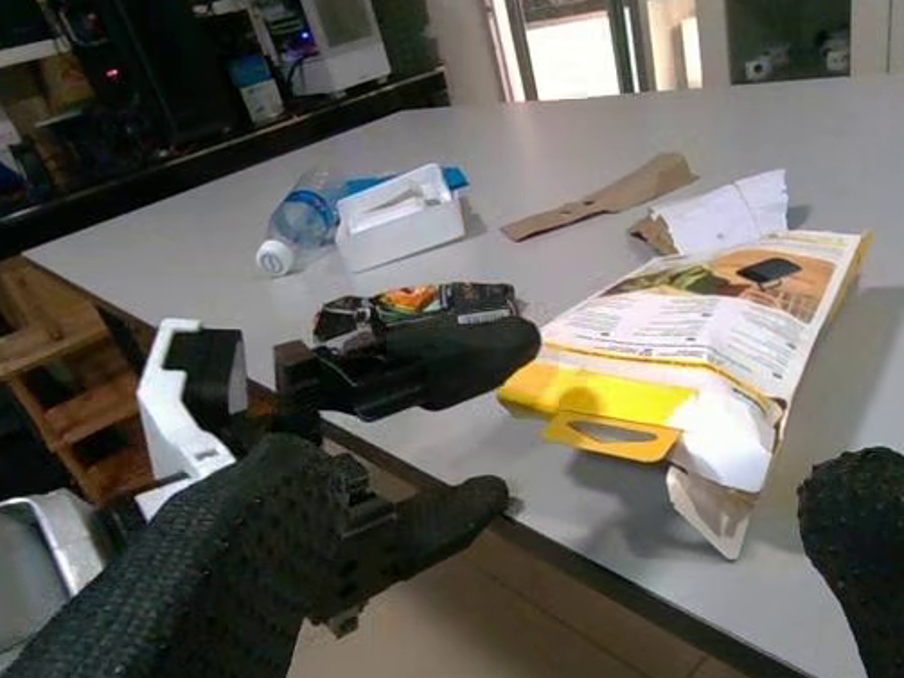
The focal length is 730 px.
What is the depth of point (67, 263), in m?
0.86
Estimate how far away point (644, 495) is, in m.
0.28
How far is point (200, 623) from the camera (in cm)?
6.5
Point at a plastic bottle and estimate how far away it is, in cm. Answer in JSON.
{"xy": [304, 222], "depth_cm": 65.2}
